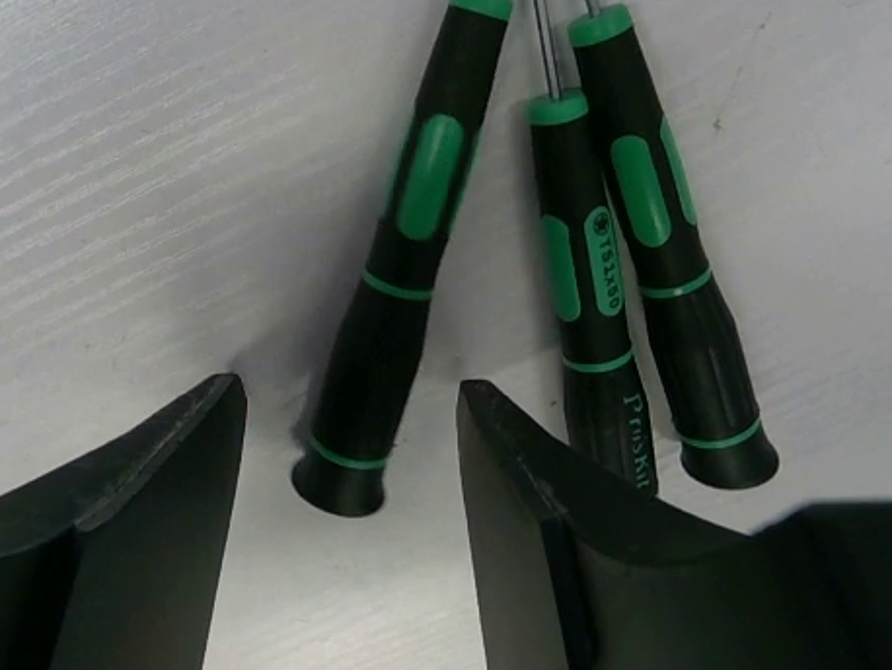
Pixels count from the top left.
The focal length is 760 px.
how far from the black green-marked screwdriver at pixel x=704, y=371 are the gripper tips right now
In cm, please. Use a full sentence.

The Euclidean distance from the gripper fingertips to the black green-marked screwdriver at pixel x=704, y=371 is 6.7 cm.

